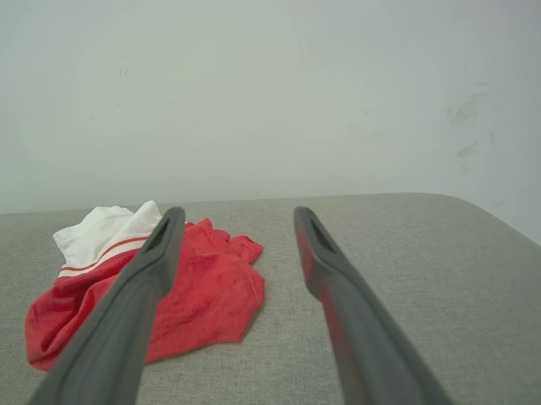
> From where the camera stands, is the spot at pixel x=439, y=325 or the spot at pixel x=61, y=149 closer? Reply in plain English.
Looks like the spot at pixel x=439, y=325.
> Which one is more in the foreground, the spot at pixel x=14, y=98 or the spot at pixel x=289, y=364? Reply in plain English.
The spot at pixel x=289, y=364 sits closer.
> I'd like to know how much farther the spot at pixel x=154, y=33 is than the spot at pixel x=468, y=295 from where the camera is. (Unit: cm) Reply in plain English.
Around 23.7 cm deeper.
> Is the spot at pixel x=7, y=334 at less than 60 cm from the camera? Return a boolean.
True
